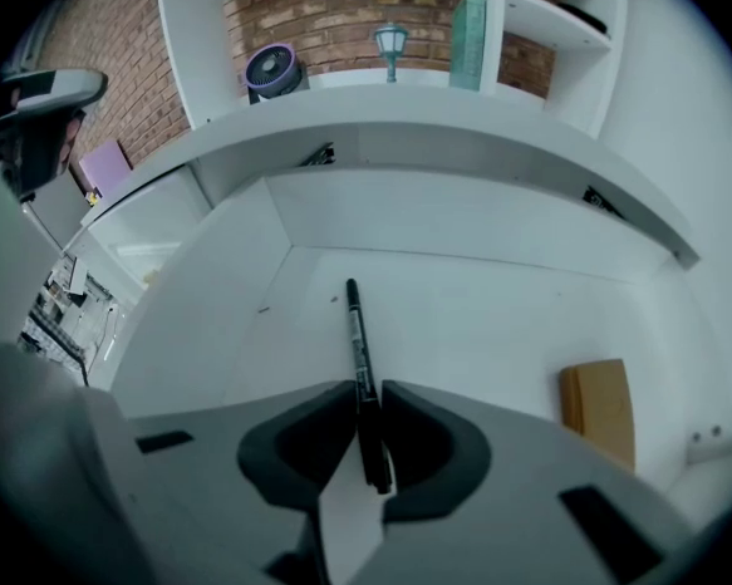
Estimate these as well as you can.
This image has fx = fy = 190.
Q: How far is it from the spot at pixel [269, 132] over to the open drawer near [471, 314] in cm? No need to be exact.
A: It comes to 17cm.
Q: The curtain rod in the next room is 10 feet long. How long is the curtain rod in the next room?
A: 10 feet
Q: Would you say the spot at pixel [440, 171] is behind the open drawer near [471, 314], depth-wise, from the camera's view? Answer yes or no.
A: No.
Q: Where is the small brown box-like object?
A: It is in the white drawer, on the right-hand side.
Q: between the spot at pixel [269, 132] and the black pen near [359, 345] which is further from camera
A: It's the black pen near [359, 345].
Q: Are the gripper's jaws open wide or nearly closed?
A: The gripper's jaws are nearly closed.
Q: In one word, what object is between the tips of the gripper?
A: Pen
